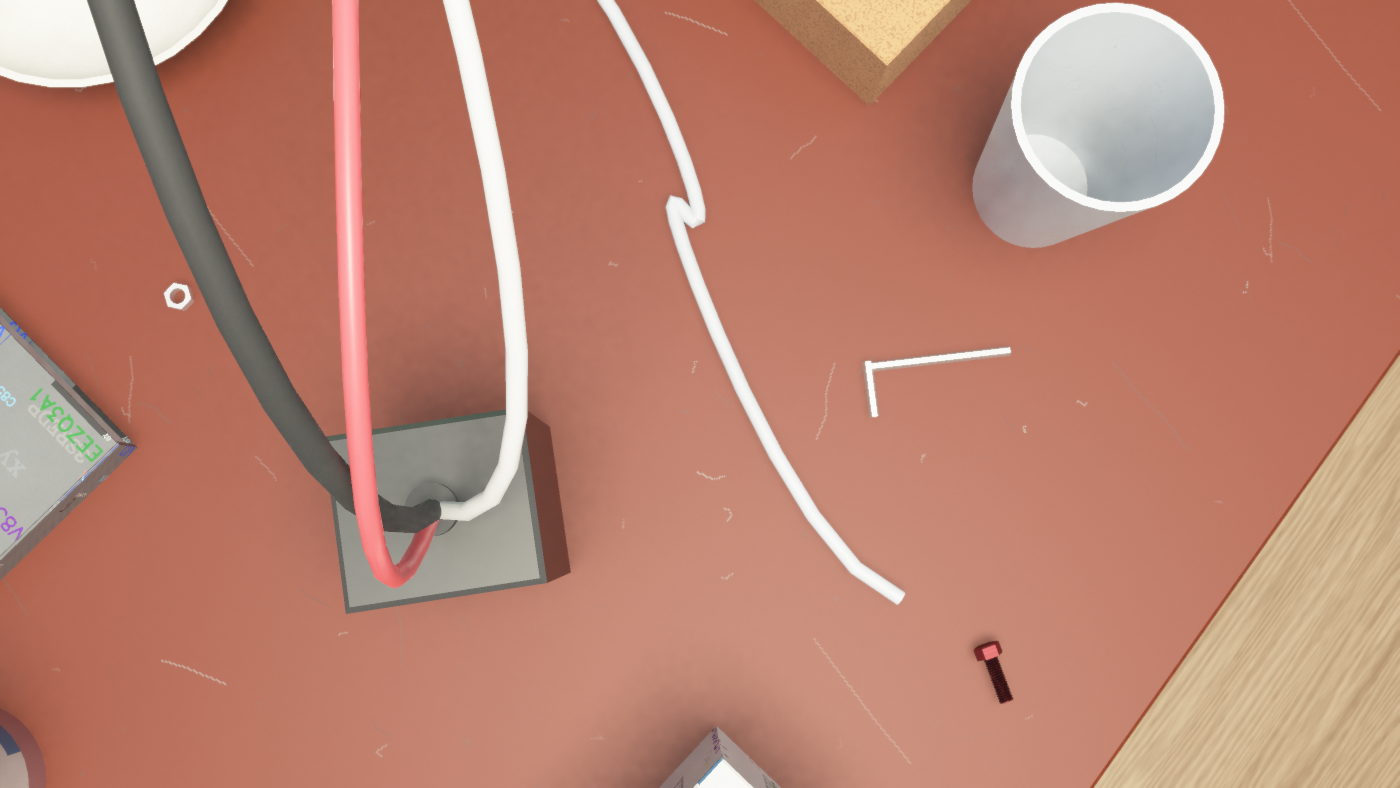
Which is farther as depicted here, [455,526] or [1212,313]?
[1212,313]

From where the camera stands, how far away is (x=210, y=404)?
568 mm

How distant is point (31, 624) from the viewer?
559mm

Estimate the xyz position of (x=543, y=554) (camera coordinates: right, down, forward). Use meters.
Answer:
(-0.052, 0.053, 0.466)

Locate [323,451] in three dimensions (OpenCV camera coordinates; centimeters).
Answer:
(-8.3, 1.3, 31.2)

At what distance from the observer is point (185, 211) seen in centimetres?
25.7

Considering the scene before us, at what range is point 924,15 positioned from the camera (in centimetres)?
53.1

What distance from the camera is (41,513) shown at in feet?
1.785

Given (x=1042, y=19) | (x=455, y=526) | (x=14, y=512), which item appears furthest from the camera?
(x=1042, y=19)

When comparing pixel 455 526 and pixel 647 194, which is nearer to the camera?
pixel 455 526

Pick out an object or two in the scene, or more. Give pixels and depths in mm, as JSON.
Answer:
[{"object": "hex key", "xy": [921, 361], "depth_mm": 569}, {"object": "nut", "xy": [172, 293], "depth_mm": 569}]

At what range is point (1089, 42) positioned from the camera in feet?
1.613

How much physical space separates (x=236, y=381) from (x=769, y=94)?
24.6cm

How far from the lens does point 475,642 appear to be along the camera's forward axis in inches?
22.08

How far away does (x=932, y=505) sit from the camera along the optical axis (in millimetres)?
568

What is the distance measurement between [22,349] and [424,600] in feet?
0.694

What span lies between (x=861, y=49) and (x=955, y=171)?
73mm

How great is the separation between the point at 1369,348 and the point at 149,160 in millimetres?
493
